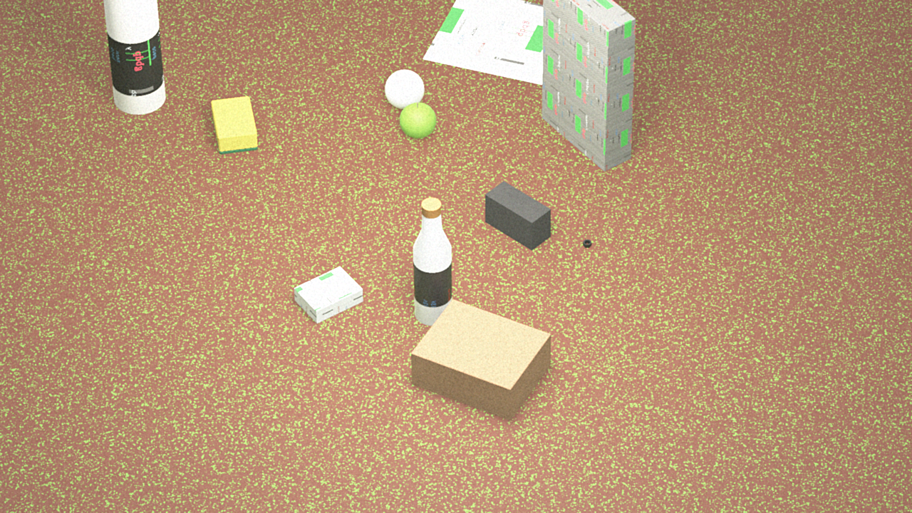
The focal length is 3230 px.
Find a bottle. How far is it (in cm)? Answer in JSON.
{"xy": [432, 266], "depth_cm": 502.7}
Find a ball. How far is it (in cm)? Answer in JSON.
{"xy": [404, 88], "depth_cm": 546.0}
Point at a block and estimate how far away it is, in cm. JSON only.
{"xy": [518, 215], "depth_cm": 521.6}
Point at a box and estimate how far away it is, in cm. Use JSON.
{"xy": [328, 295], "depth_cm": 512.7}
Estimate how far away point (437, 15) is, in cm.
569.6
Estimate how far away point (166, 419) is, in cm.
496.7
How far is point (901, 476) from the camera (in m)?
4.862
